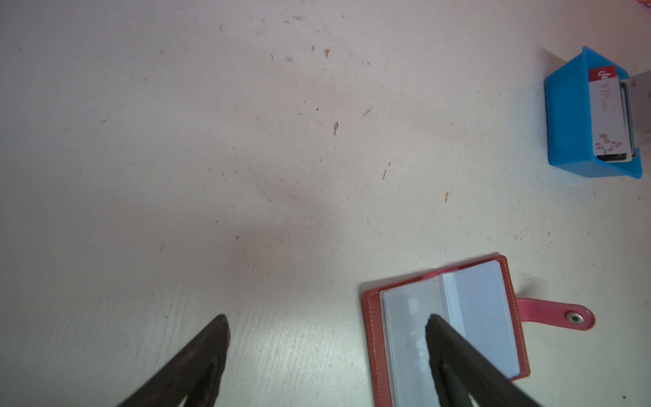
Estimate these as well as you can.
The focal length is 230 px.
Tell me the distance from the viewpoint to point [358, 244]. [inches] Close to 7.2 inches.
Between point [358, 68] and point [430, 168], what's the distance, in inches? approx 4.3 inches
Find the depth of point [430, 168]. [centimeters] 21.4 centimeters, roughly.
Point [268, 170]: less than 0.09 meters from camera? no
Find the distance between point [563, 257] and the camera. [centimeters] About 25.6 centimeters.
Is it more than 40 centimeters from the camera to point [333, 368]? no
